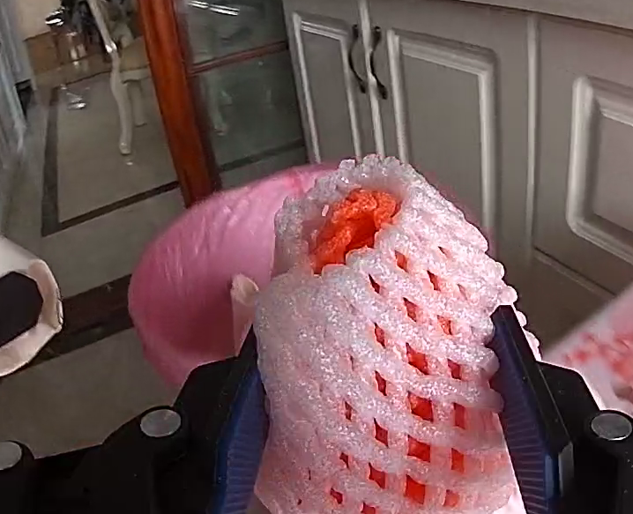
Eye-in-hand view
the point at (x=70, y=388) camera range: 49.4 inches
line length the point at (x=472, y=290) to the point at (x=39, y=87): 202.2 inches
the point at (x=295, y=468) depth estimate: 4.1 inches
